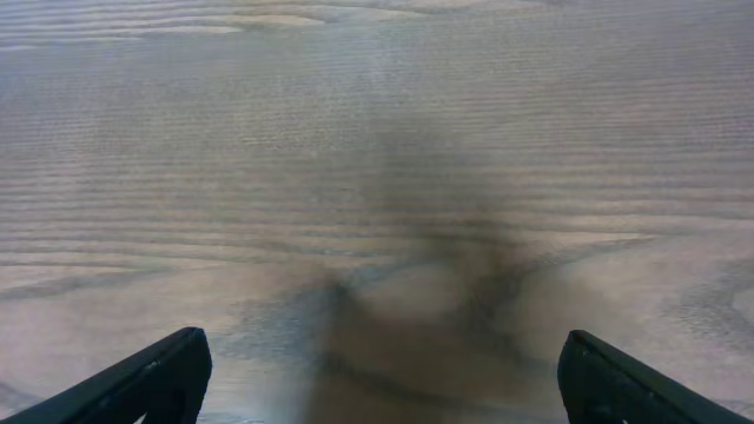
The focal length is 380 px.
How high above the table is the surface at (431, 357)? around 0 mm
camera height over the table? around 183 mm
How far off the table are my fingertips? around 83 mm
